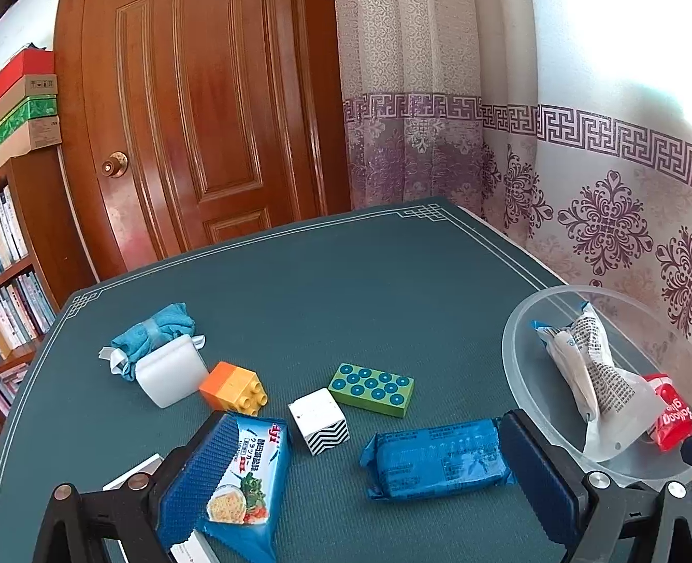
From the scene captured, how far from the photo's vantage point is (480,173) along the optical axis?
54.7cm

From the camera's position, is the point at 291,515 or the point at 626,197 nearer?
the point at 291,515

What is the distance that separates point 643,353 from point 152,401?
1.631 ft

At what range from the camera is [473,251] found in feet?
1.343

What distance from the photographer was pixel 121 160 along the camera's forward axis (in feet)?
2.202

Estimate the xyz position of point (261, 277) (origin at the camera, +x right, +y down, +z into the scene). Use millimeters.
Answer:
(-111, -6, 408)

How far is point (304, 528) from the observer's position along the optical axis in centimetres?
15.1

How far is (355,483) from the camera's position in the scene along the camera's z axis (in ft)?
0.576

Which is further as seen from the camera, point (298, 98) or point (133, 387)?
point (298, 98)

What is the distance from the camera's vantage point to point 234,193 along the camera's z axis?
83.2 centimetres

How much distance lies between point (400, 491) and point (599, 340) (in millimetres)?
186

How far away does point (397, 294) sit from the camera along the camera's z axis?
1.132 ft

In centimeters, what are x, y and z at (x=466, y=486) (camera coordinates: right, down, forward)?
(6.9, 11.7, 14.6)

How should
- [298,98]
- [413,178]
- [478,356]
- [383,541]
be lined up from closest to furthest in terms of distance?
[383,541] < [478,356] < [413,178] < [298,98]

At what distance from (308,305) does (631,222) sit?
42.1 centimetres

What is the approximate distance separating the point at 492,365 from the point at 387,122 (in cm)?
43.6

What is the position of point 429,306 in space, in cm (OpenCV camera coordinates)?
(8.6, 2.5, 32.1)

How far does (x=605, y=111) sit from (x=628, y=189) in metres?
0.104

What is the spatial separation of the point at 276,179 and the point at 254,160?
8.5 cm

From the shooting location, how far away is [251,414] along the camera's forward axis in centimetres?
20.4

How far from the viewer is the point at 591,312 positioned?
0.206 metres

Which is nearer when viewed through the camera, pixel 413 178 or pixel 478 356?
pixel 478 356

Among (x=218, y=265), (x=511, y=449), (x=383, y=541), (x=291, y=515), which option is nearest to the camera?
(x=511, y=449)
